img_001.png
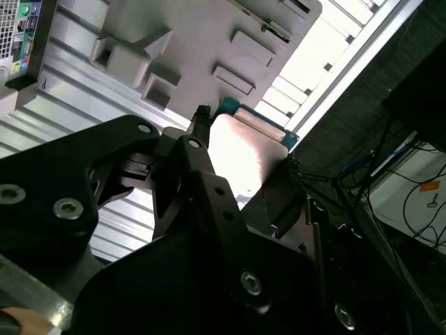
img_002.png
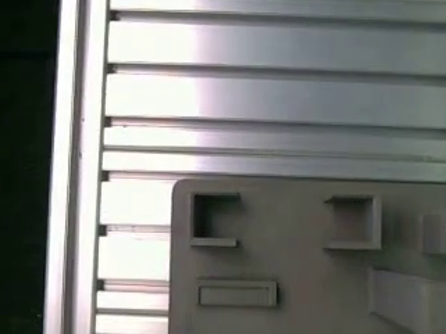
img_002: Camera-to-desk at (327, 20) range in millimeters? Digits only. 419
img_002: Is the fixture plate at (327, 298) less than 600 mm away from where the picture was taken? yep
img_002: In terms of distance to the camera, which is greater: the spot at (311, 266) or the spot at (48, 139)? spot at (48, 139)
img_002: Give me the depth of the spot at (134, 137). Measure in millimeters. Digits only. 413
